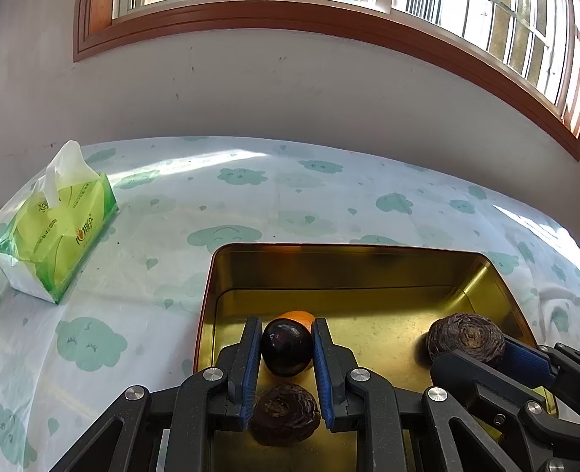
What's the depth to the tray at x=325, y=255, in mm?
Approx. 176 mm.
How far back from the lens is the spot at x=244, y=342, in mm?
Approx. 95 mm.
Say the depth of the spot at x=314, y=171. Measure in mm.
Approx. 366 mm.
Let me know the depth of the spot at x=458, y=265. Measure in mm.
Approx. 196 mm.
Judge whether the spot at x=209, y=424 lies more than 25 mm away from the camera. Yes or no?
Yes.
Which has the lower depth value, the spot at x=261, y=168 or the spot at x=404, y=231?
The spot at x=404, y=231.
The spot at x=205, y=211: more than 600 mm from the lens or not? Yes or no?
No.
